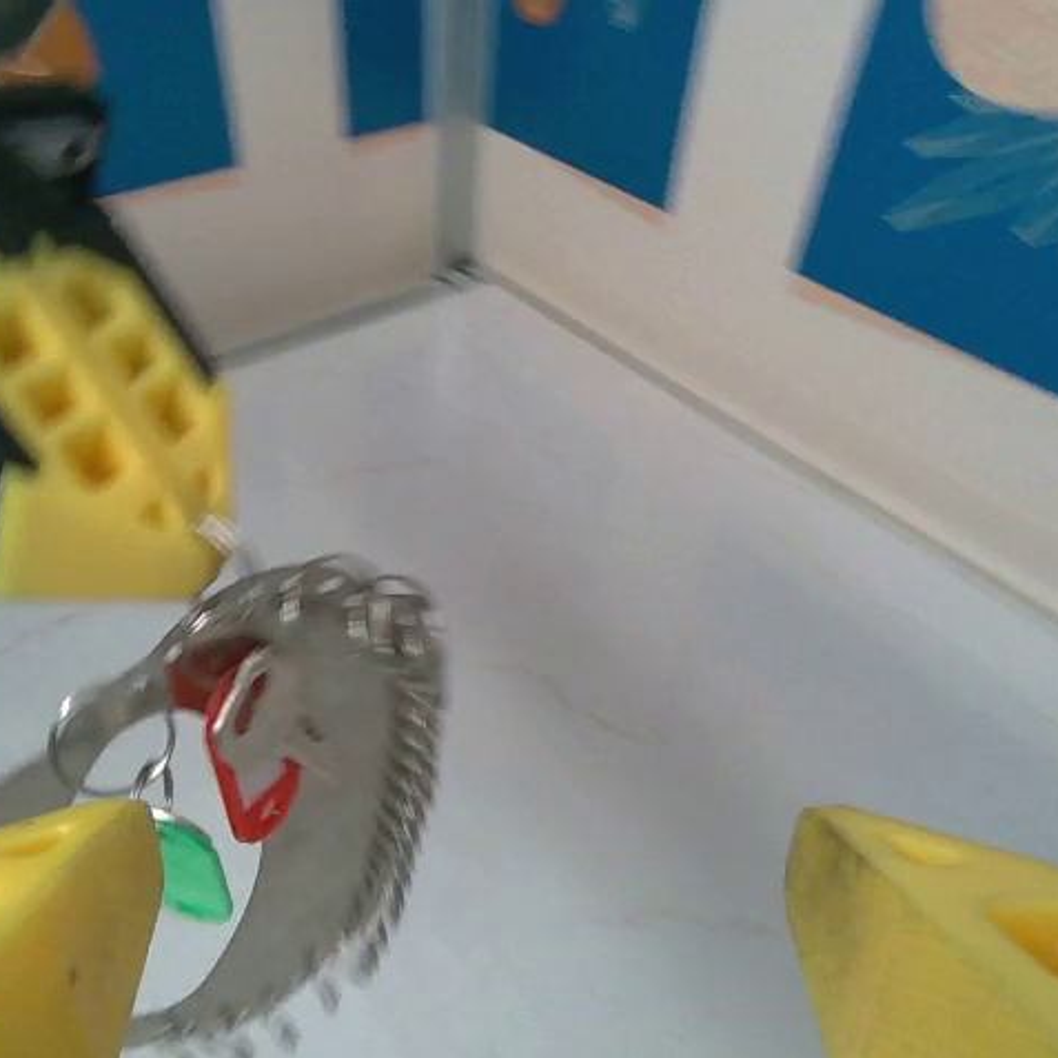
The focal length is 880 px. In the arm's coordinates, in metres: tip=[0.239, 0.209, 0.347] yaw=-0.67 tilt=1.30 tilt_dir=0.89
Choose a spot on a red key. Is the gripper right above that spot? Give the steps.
Red key: pixel (265, 806)
Going straight down, the gripper lands: below the image
Error right in the image ≈ -0.042 m
Error up in the image ≈ 0.053 m
Image right, in the arm's axes = (cos(yaw), sin(yaw)) = (cos(-0.67), sin(-0.67)) = (0.784, -0.621)
Image up, in the arm's axes = (-sin(yaw), cos(yaw)) = (0.621, 0.784)
Move = error right × image right + error up × image up = -0.042 × (0.784, -0.621) + 0.053 × (0.621, 0.784) = (0.000, 0.068) m
New position = tip + move = (0.239, 0.209) + (0.000, 0.068) = (0.239, 0.277) m
Length of the move = √(0.000² + 0.068²) = 0.068 m
Lined up (within 0.02 m)? 0.068 ≥ 0.02, so no
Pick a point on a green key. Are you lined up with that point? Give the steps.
Green key: pixel (191, 872)
Going straight down, the gripper lands: below the image
Error right in the image ≈ -0.057 m
Error up in the image ≈ 0.043 m
Image right, in the arm's axes = (cos(yaw), sin(yaw)) = (cos(-0.67), sin(-0.67)) = (0.784, -0.621)
Image up, in the arm's axes = (-sin(yaw), cos(yaw)) = (0.621, 0.784)
Move = error right × image right + error up × image up = -0.057 × (0.784, -0.621) + 0.043 × (0.621, 0.784) = (-0.018, 0.069) m
New position = tip + move = (0.239, 0.209) + (-0.018, 0.069) = (0.221, 0.278) m
Length of the move = √((-0.018)² + 0.069²) = 0.071 m
Lined up (within 0.02 m)? 0.071 ≥ 0.02, so no
